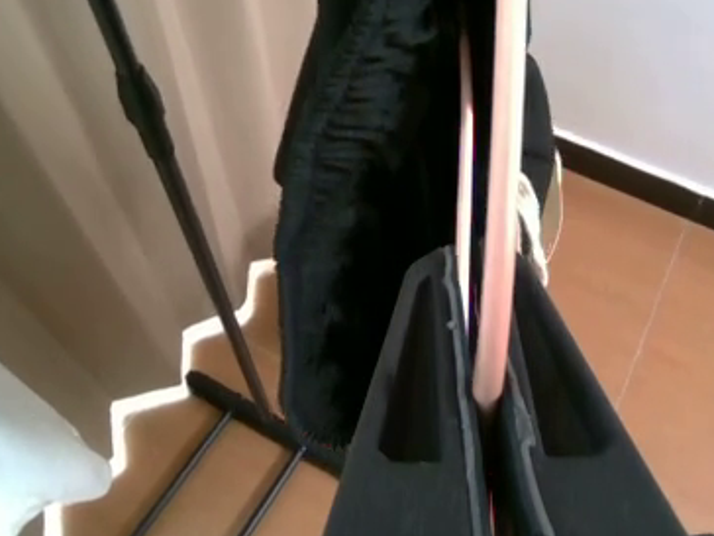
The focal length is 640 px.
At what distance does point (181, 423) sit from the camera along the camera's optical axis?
1313 mm

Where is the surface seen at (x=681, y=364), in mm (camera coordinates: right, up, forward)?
(732, -217, 1354)

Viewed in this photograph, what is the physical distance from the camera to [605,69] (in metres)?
1.53

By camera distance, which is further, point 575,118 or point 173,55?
point 575,118

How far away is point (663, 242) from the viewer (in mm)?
1569

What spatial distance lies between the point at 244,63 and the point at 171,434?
2.451 ft

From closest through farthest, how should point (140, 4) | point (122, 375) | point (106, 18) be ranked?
point (106, 18) < point (140, 4) < point (122, 375)

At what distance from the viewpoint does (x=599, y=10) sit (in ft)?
4.71

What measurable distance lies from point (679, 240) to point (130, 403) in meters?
1.35

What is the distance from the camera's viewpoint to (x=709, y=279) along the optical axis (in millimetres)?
1481

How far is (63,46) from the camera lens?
0.78m

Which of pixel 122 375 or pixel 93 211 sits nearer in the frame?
pixel 93 211

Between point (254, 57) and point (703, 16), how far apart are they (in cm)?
96.2

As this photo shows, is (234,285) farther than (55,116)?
Yes

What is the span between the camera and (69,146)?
33.92 inches

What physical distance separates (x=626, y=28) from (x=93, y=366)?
1324 mm

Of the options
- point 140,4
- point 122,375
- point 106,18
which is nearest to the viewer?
point 106,18

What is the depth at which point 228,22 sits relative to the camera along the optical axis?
36.14 inches

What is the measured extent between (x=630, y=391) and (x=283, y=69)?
0.97 metres

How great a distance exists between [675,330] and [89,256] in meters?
1.23

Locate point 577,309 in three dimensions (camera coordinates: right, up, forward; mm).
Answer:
(529, -98, 1474)

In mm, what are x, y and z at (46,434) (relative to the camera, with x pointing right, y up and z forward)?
(-363, -197, 767)

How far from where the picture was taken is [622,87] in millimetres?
1527
